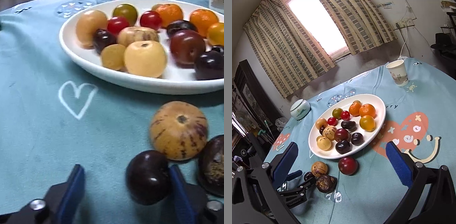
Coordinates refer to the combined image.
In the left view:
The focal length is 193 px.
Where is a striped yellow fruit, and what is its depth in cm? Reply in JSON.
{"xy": [179, 130], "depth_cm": 11.7}
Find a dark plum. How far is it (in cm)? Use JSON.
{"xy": [148, 177], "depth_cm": 10.6}
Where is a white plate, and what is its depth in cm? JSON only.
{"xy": [157, 84], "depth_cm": 14.0}
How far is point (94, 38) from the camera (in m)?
0.201
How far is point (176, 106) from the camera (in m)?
0.127
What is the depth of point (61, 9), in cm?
36.6
